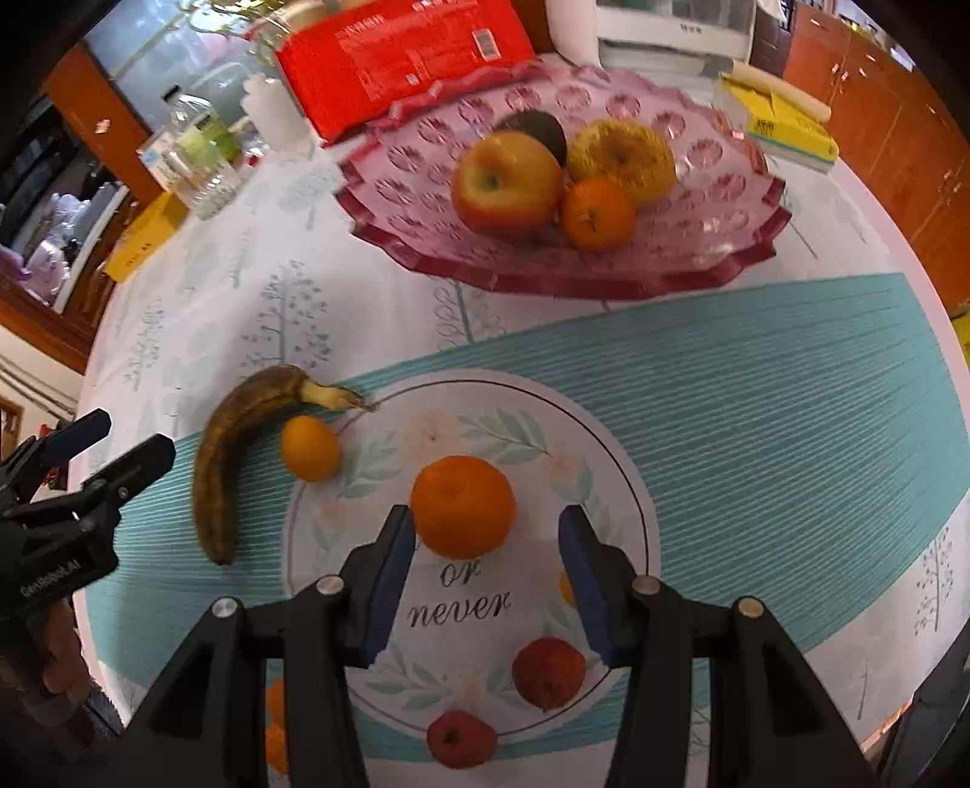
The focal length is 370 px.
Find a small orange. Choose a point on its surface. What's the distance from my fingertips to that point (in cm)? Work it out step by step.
Where the fingertips would meet: pixel (489, 518), depth ≈ 12.9 cm
Small orange: pixel (462, 502), depth ≈ 14.4 cm
Forward = object depth - fingertip depth = 14.4 - 12.9 = 1.5 cm
Right of the fingertips ≈ -1.1 cm
Down from the fingertips ≈ -0.3 cm
Straight-line distance = √(forward² + right² + down²) = √(1.5² + (-1.1)² + (-0.3)²) = 1.9 cm
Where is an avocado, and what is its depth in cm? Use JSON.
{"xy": [537, 124], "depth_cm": 19.2}
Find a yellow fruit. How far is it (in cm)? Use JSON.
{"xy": [308, 444], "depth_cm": 17.2}
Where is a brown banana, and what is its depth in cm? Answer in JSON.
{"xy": [277, 390], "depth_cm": 18.9}
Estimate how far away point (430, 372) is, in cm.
20.2
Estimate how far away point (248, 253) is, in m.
0.275
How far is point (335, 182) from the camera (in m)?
0.285
